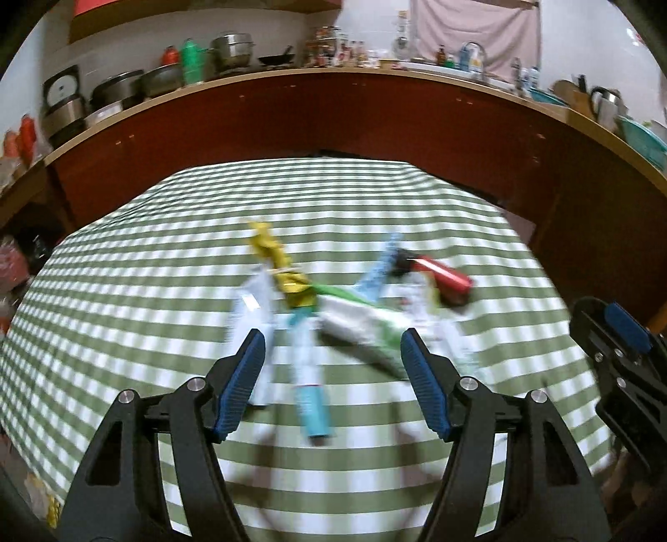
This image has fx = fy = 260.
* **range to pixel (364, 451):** 12 cm
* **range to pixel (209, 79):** 117 cm
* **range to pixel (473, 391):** 7 cm
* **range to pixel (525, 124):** 103 cm
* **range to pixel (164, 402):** 6 cm
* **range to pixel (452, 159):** 147 cm
